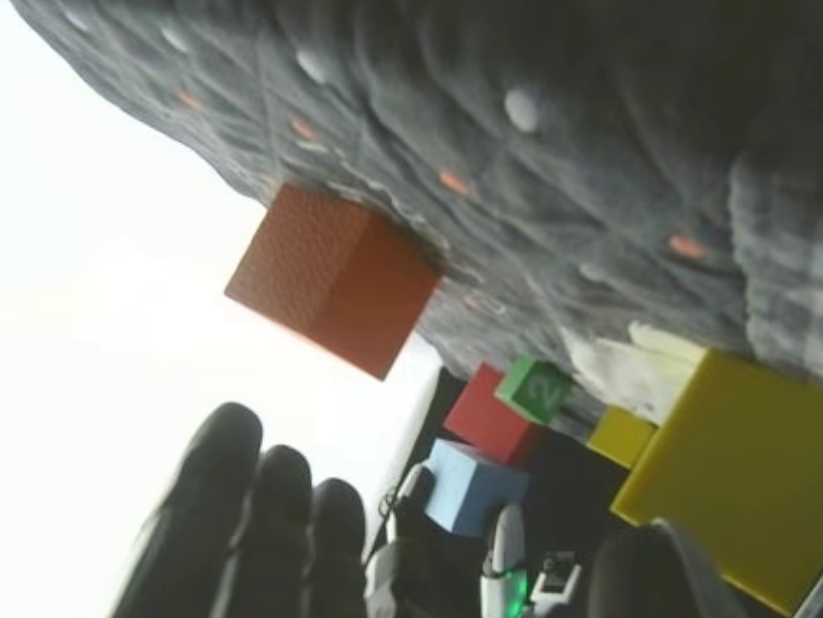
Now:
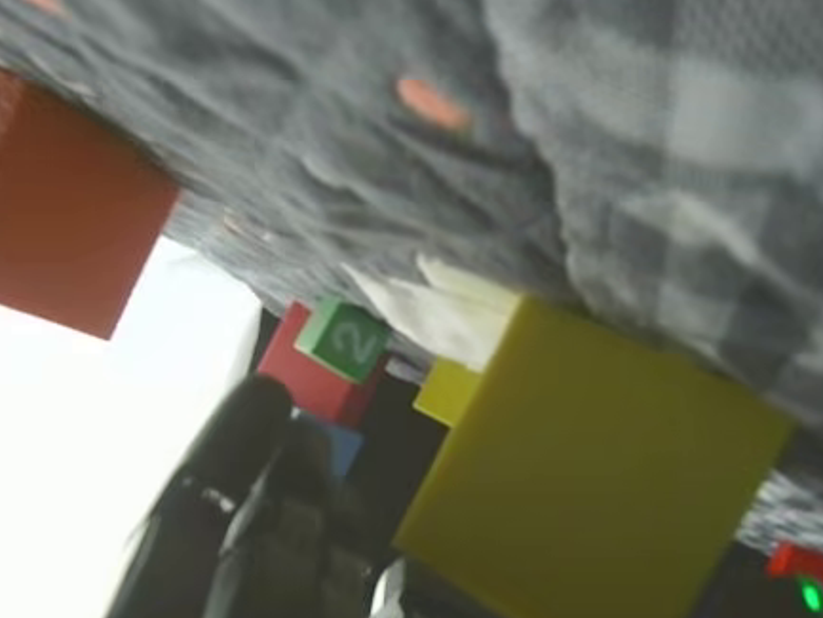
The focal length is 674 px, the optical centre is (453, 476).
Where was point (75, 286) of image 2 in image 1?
[374, 343]
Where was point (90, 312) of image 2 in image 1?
[374, 362]
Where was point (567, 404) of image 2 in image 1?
[744, 419]
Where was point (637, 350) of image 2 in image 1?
[792, 385]
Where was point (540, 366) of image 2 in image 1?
[726, 394]
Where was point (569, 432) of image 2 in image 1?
[745, 437]
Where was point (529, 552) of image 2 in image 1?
[717, 513]
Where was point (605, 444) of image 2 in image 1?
[769, 444]
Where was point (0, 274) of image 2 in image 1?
[335, 333]
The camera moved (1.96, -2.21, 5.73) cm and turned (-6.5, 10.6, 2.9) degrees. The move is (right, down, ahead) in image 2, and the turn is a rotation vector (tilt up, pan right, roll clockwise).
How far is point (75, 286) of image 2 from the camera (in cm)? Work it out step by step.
In image 1: (374, 343)
Lens distortion: too large to triangulate
Depth ~ 15.1 cm
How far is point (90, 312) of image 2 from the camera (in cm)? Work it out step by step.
In image 1: (374, 362)
Lens distortion: too large to triangulate
Depth ~ 15.7 cm
